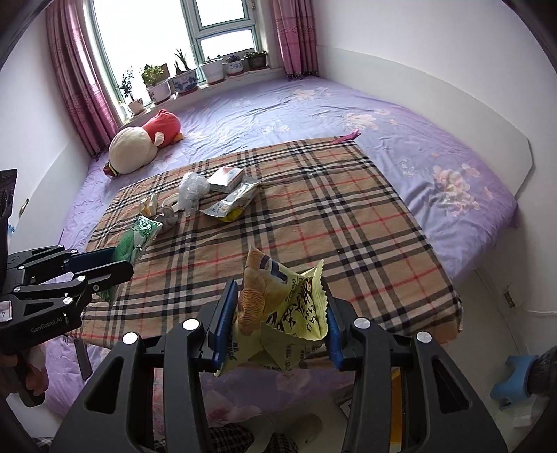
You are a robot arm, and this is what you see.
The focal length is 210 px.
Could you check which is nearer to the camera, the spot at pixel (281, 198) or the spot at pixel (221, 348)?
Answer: spot at pixel (221, 348)
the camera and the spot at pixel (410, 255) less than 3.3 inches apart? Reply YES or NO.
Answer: NO.
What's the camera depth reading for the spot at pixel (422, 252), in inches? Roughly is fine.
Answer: 8
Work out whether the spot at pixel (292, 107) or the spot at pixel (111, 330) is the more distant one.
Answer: spot at pixel (292, 107)
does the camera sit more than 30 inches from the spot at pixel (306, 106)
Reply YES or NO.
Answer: YES.
